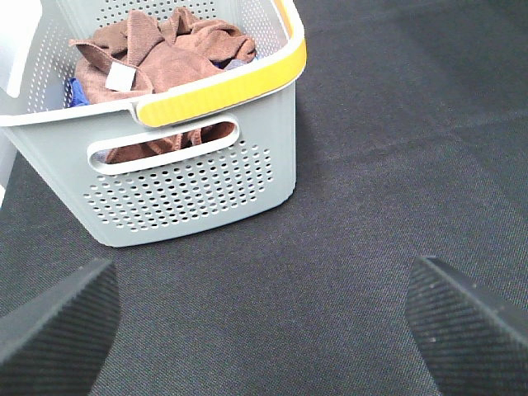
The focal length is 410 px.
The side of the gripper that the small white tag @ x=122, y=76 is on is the left.
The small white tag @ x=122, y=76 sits 18.8 inches from the camera.
